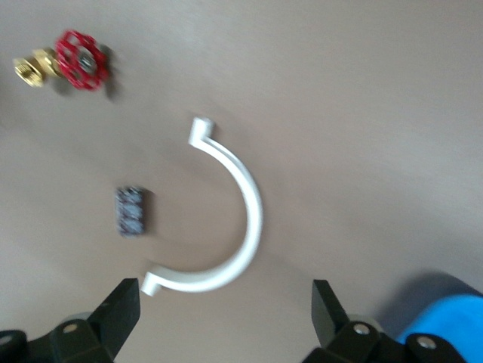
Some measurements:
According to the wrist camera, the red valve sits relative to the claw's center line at 0.163 metres up.
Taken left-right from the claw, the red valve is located 0.134 metres left.
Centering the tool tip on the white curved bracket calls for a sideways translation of 0.019 metres left.
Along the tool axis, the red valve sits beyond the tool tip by 0.107 metres.
